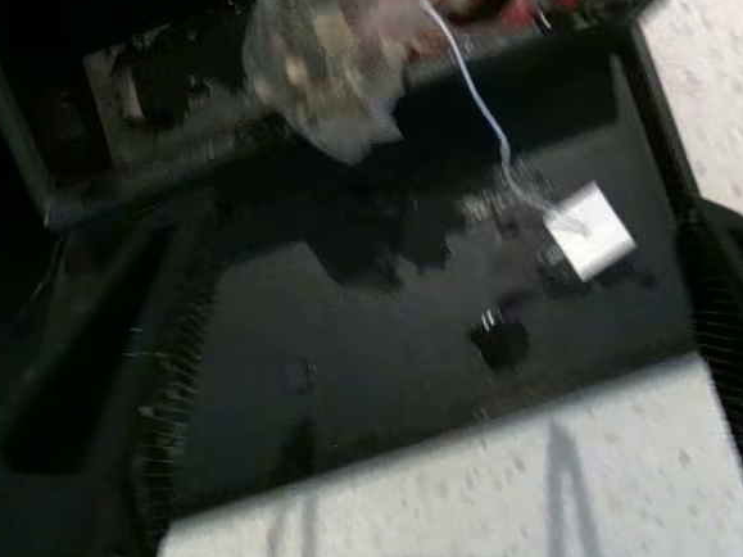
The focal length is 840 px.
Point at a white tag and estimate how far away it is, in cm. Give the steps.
Pixel: (592, 236)
Edges: (567, 200), (610, 264)
Size in the image = √((610 - 567)² + (264 - 200)²) = 77 px
Physical size ≈ 2.3 cm
Distance = focal length × physical size / size in the image = 840 × 2.3 / 77 = 25.1 cm
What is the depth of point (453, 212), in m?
0.256
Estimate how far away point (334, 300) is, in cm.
25.8
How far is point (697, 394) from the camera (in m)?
0.259
